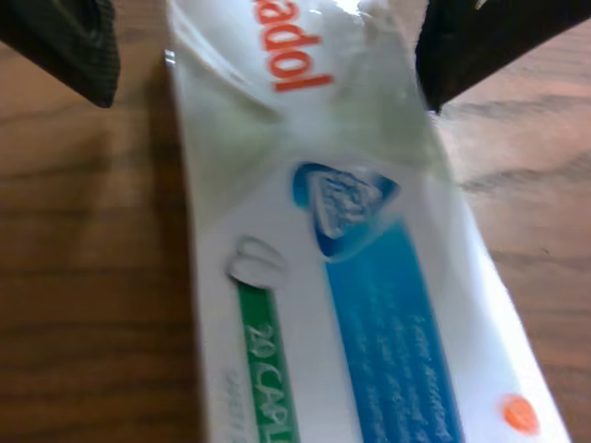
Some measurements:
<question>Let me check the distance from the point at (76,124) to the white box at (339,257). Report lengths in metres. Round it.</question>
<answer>Estimated: 0.08 m.</answer>
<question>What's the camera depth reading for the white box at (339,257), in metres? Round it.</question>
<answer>Roughly 0.06 m.</answer>
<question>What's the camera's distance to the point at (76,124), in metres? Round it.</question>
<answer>It's about 0.10 m away.</answer>
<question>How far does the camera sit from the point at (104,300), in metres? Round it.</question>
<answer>Its depth is about 0.08 m.</answer>
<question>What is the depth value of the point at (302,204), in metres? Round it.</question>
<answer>The depth is 0.07 m.</answer>
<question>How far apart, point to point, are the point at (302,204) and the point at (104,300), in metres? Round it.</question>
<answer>I'd say 0.05 m.</answer>
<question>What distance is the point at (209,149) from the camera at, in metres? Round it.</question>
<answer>It's 0.07 m away.</answer>
